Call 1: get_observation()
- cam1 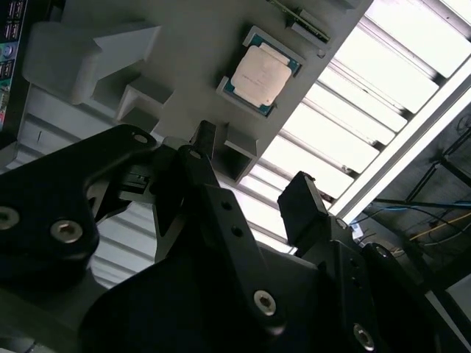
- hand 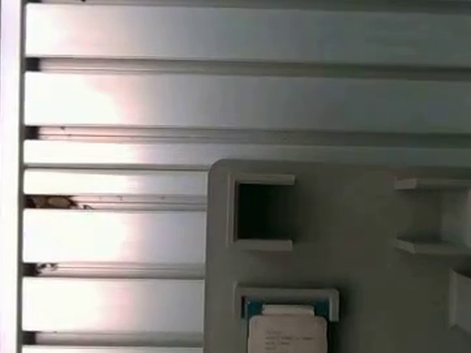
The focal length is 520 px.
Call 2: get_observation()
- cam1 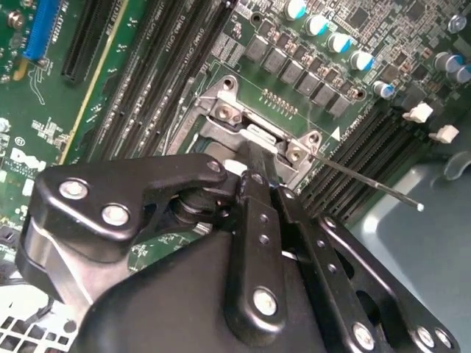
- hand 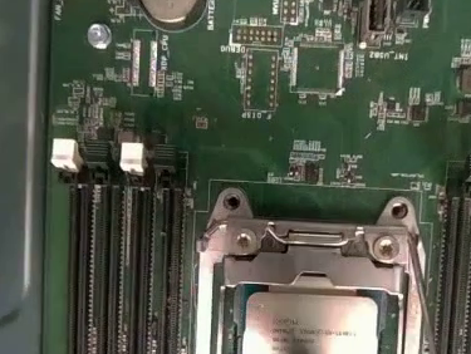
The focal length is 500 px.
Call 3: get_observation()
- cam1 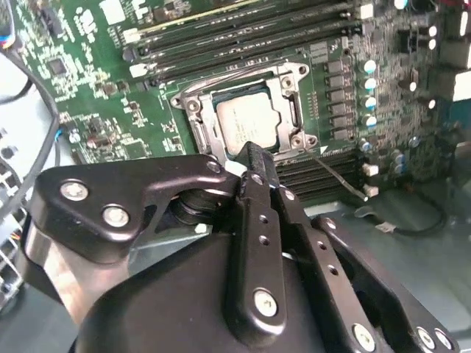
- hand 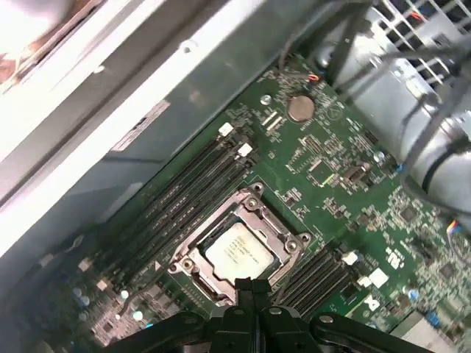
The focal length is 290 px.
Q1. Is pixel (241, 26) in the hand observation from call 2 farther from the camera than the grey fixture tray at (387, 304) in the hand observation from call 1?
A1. No

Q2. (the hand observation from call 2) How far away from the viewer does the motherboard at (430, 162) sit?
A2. 6.5 inches

